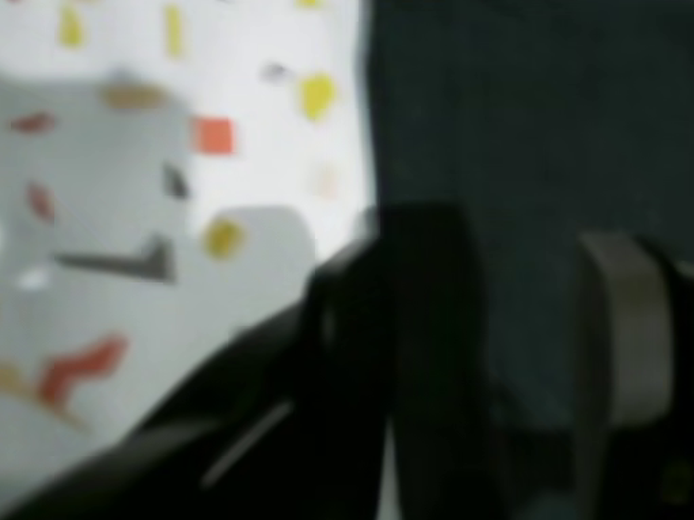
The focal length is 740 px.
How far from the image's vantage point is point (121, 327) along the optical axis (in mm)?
170

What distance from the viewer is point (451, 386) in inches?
6.32

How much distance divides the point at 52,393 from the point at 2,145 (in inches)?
2.22

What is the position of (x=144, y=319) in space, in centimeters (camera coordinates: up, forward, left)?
(-1.4, 17.0, 4.2)

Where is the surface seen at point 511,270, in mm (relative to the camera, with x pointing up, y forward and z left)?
(-2, 165, -37)

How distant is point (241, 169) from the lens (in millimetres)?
179

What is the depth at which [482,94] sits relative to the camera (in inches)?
6.97

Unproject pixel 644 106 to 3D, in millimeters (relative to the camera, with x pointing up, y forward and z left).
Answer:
(38, 174, -72)

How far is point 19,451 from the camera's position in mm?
164

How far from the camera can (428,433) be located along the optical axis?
0.159 m

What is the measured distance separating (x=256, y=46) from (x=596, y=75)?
0.265 feet

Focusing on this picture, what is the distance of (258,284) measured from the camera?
171 mm

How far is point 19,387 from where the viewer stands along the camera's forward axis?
0.168 meters

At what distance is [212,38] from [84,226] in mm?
52

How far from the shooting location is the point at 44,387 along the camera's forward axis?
0.167m

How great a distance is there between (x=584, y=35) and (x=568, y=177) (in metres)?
0.037

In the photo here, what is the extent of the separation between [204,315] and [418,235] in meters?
0.050
